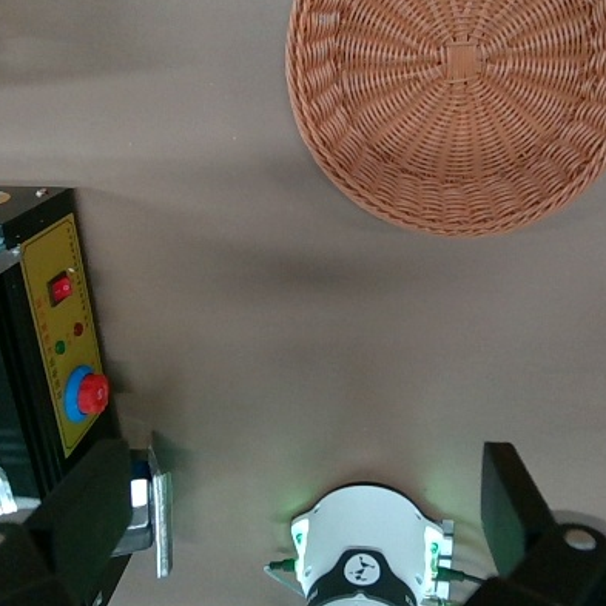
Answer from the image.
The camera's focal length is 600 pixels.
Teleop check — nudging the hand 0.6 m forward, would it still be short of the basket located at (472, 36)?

No

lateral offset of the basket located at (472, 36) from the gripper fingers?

Close to 11.3 cm to the right.

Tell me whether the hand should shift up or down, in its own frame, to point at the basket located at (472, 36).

Go up.

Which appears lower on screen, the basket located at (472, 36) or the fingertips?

The fingertips are lower in the image.

